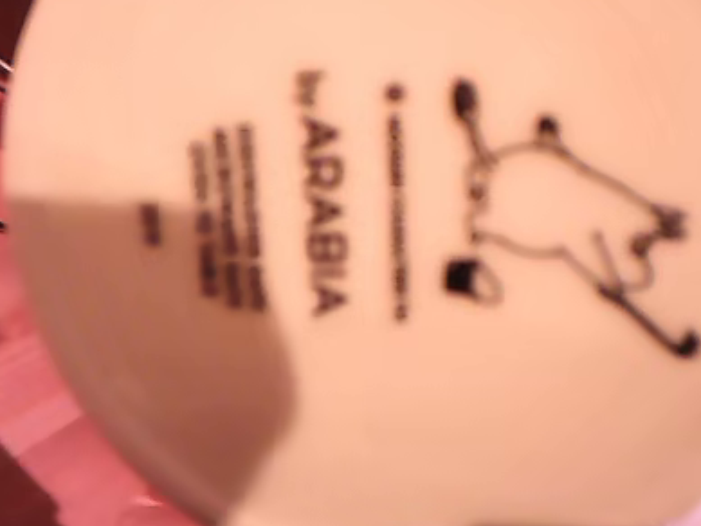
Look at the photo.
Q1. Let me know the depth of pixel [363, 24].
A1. Its depth is about 7.4 cm.

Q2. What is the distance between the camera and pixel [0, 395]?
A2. The depth is 36.8 cm.

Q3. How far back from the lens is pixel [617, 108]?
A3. It's roughly 7.3 cm from the lens.

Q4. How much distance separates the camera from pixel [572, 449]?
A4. Close to 7.5 cm.

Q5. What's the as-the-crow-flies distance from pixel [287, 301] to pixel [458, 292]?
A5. Roughly 1.6 cm.

